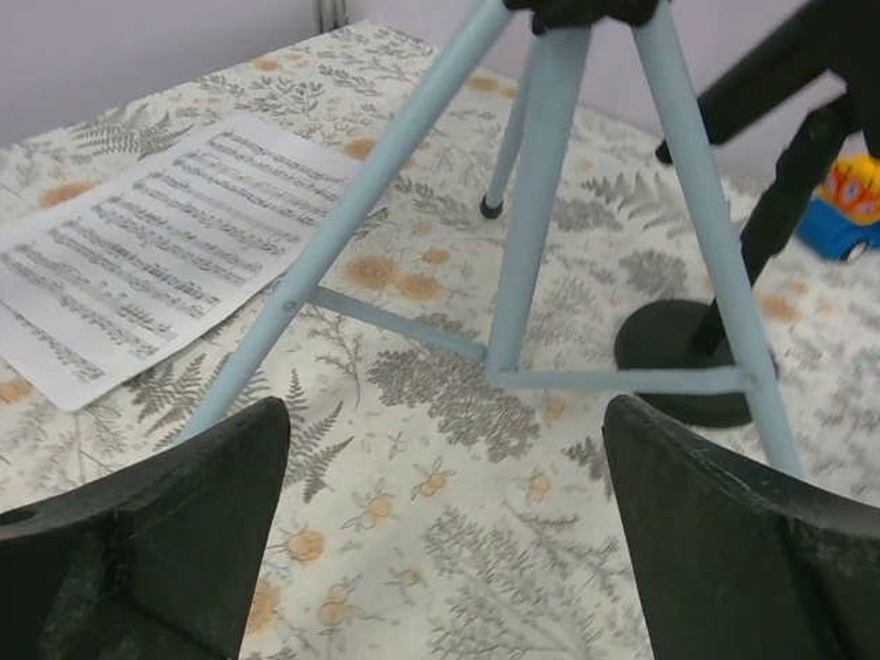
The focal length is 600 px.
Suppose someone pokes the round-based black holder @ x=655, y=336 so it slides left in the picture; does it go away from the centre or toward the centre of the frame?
toward the centre
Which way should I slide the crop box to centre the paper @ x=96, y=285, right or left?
left
